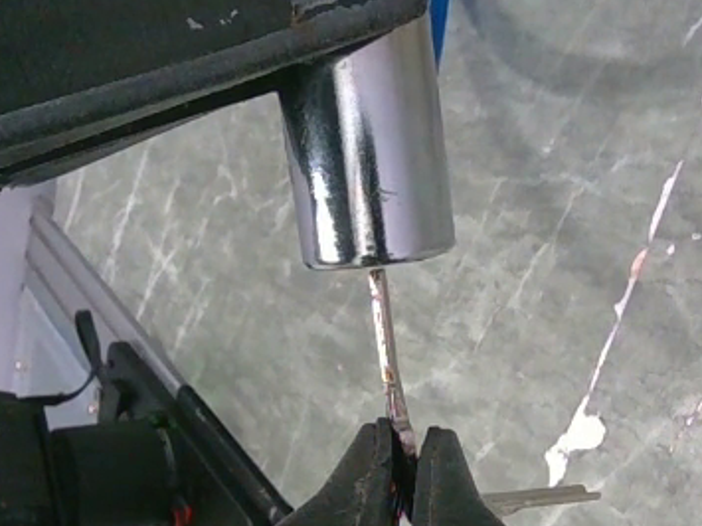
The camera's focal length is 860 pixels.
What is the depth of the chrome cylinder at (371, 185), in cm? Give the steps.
Physical span ≈ 3.0 cm
Opposite edges: (353, 54), (382, 263)
Span in pixels = √((382 − 353)² + (263 − 54)²) = 211 px
Distance from the camera = focal length × physical span ÷ span in pixels = 860 × 3.0 ÷ 211 = 12.2 cm
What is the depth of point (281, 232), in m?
0.41
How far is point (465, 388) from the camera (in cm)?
31.9
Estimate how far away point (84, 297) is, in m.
0.59
